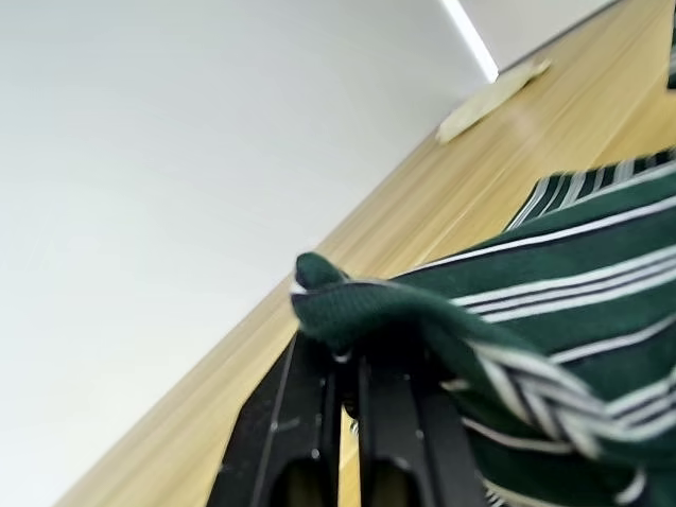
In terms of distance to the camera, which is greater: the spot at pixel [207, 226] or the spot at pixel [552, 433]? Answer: spot at pixel [207, 226]
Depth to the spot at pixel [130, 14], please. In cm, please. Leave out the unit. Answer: 58.3
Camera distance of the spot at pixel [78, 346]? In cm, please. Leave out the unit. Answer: 55.7
